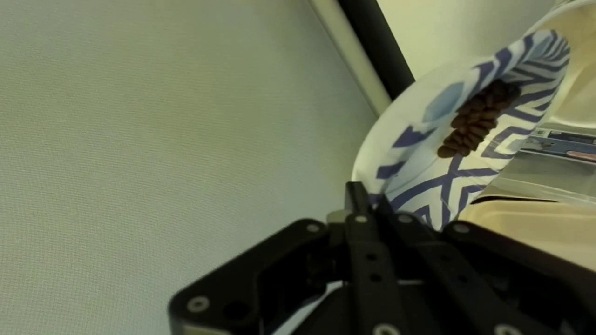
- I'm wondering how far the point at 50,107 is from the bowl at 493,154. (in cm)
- ~33.0cm
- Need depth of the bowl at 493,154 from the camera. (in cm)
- Somewhere near 20.7cm.
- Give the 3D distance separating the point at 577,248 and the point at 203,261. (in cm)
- The distance is about 34.8cm.
